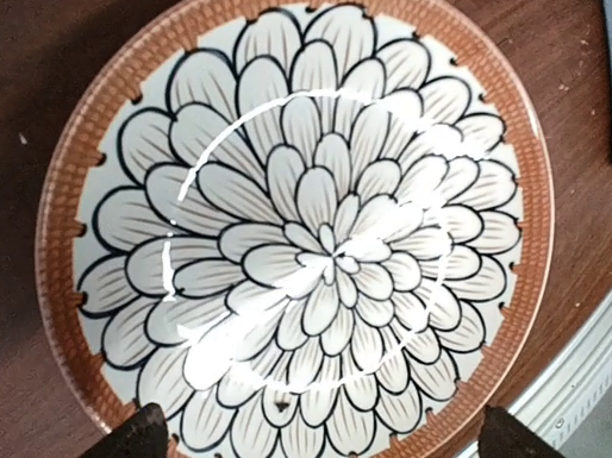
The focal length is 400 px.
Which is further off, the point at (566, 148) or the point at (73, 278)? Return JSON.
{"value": "point at (566, 148)"}

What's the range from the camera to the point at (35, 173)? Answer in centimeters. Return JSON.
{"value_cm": 11.8}

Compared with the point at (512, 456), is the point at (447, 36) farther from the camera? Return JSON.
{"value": true}

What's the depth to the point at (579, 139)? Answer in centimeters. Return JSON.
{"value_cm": 21.6}

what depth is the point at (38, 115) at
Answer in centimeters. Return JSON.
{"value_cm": 11.5}

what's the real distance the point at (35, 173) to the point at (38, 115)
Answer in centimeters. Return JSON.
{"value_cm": 2.0}

